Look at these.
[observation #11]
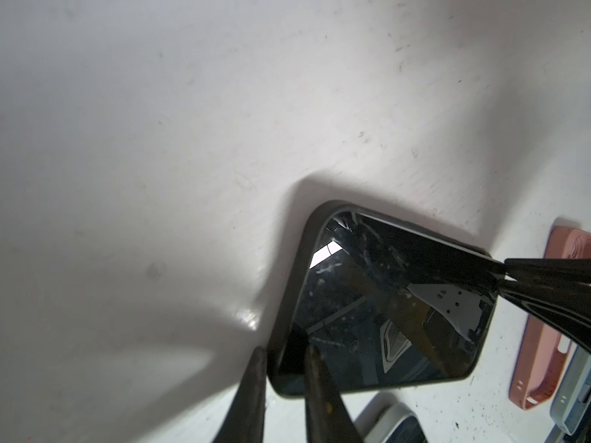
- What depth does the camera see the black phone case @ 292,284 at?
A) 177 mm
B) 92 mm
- B)
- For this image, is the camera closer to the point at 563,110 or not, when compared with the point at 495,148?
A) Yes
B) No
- B)
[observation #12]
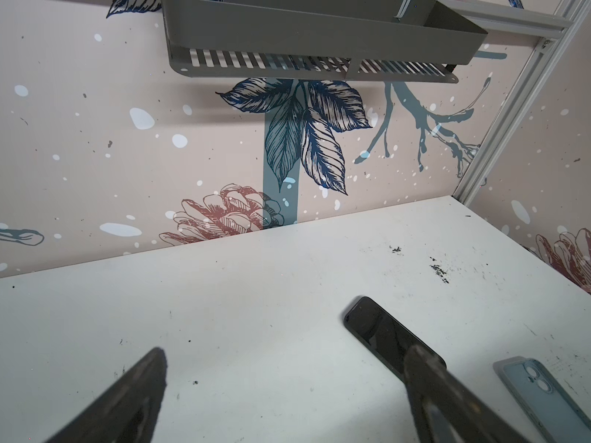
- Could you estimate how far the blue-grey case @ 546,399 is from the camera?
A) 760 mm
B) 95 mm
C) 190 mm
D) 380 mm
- D)
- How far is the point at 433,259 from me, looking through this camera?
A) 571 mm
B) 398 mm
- A)
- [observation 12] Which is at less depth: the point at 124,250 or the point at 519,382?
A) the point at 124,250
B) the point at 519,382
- B)
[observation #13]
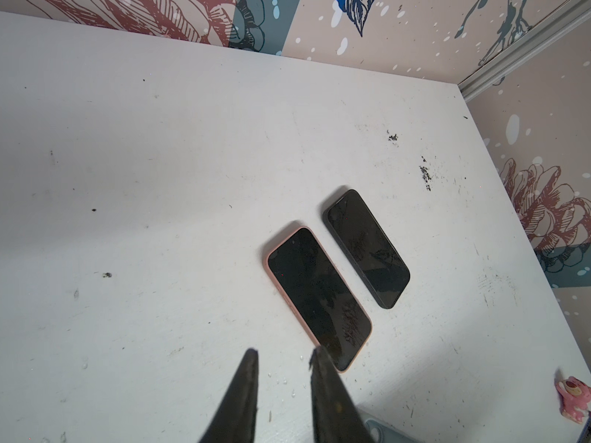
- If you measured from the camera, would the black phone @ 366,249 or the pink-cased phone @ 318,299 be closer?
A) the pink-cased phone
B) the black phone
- A)
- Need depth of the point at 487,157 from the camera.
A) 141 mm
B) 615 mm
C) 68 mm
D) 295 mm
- B)
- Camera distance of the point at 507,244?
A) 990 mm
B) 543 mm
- B)
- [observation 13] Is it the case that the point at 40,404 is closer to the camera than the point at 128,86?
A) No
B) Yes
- B)
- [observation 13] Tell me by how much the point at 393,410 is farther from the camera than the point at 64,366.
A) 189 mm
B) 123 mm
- B)
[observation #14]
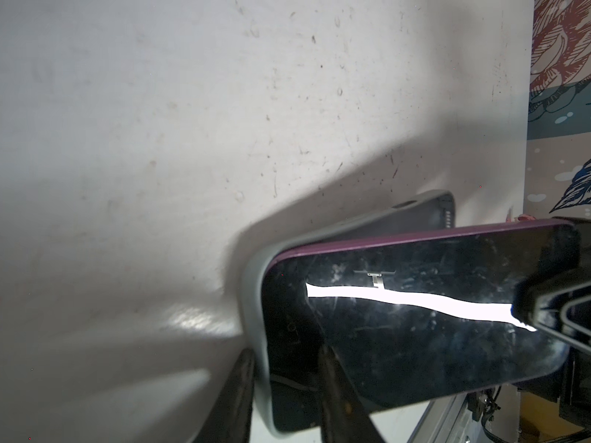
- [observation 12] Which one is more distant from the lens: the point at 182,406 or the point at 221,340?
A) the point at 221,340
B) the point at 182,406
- A)
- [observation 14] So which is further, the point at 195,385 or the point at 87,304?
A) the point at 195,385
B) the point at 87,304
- A)
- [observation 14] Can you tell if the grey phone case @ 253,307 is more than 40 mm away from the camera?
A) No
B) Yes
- B)
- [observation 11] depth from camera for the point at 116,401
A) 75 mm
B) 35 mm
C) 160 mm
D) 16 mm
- A)
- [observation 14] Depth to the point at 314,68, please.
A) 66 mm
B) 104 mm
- B)
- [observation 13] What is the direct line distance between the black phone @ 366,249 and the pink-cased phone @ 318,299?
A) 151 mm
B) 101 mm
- B)
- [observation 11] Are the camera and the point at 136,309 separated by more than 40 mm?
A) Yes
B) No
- A)
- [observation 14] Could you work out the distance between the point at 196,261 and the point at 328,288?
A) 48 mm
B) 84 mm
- A)
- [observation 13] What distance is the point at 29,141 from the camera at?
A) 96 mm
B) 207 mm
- B)
